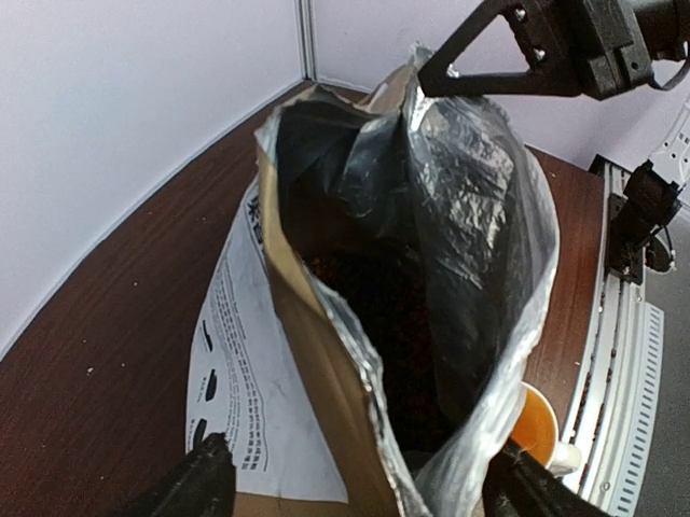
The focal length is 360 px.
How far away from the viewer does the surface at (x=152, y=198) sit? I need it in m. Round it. I'd say 0.56 m.
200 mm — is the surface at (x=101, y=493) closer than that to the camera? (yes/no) no
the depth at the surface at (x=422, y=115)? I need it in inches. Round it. It's roughly 7 in from the lens.
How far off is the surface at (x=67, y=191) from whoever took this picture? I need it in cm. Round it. I'd say 43 cm.
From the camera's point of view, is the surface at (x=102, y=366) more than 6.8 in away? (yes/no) yes
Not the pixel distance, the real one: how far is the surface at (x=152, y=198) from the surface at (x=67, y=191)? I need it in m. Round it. My estimate is 0.16 m.
